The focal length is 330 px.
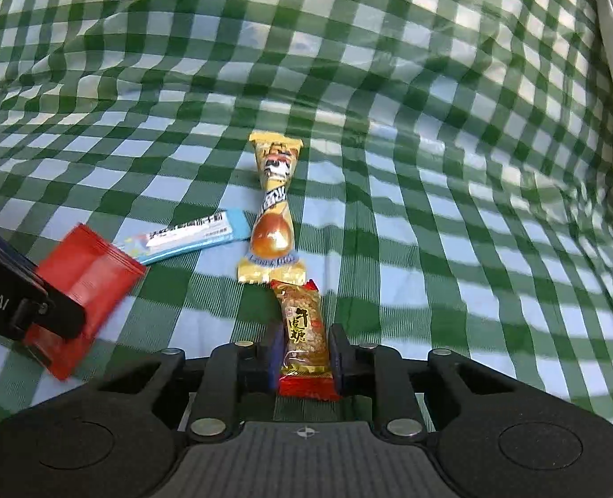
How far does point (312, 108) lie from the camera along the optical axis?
1.149 feet

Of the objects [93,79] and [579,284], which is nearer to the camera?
[579,284]

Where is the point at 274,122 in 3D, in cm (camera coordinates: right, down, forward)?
(-3.5, -13.5, 33.8)

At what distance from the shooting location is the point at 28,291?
89 millimetres

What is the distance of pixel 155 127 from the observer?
1.001ft

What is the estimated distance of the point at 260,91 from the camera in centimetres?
34.0

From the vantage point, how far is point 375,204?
26.7 centimetres

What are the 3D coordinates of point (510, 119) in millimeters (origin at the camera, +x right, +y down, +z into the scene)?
(276, -176, 366)

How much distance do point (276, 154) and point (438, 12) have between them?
303mm

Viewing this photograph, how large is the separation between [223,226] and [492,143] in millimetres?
371

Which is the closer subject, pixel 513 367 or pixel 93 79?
pixel 513 367

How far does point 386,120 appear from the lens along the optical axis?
1.206ft

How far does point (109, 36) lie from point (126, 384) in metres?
0.433

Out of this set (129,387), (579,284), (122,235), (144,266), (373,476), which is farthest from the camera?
(579,284)

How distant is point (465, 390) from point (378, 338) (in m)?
0.105

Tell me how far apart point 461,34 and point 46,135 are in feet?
1.645

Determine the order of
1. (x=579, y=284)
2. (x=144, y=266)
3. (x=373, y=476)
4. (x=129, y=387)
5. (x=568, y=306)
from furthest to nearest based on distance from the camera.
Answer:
(x=579, y=284), (x=568, y=306), (x=144, y=266), (x=129, y=387), (x=373, y=476)

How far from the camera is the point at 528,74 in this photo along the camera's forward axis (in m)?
0.338

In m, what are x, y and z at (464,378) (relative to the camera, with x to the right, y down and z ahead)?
(0.042, 0.034, 0.076)

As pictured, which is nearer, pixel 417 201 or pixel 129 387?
pixel 129 387

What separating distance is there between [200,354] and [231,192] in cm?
13.3

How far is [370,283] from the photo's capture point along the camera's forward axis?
0.654 feet

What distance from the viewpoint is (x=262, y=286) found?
187 millimetres
